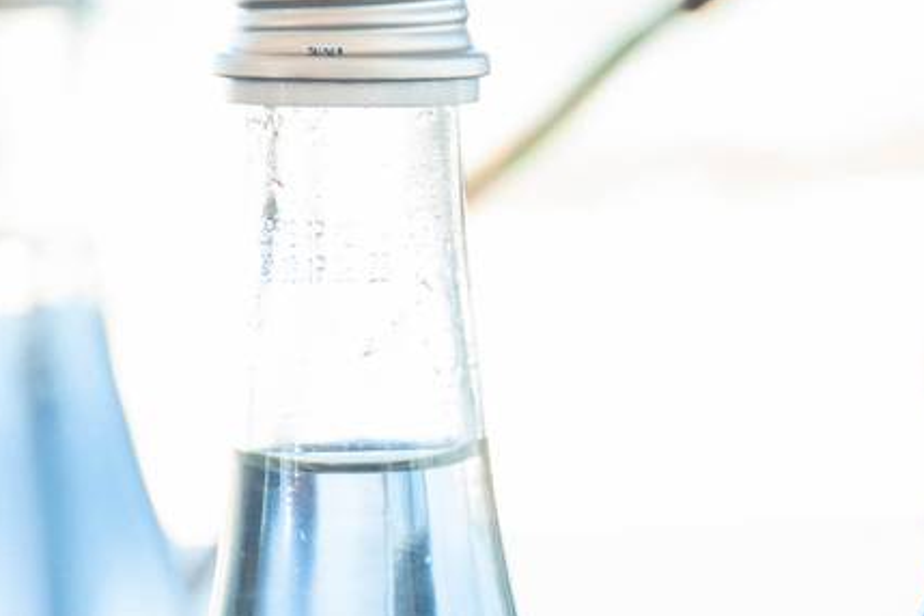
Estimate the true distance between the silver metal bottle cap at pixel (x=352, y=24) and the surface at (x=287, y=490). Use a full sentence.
A straight line from the silver metal bottle cap at pixel (x=352, y=24) to the surface at (x=287, y=490) would be 6.1 centimeters long.
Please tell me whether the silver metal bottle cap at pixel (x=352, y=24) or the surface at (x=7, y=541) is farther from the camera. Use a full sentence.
Of the silver metal bottle cap at pixel (x=352, y=24) and the surface at (x=7, y=541), the one sitting further away is the surface at (x=7, y=541).
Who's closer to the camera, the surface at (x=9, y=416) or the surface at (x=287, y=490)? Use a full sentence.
In this photo, of the surface at (x=9, y=416) and the surface at (x=287, y=490), the one closer to the camera is the surface at (x=287, y=490).
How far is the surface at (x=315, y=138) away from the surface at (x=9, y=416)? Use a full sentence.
The segment joining the surface at (x=315, y=138) and the surface at (x=9, y=416) has a length of 34.3 centimeters.
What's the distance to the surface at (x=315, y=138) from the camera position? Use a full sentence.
From the look of it, the surface at (x=315, y=138) is 66.7 centimeters from the camera.
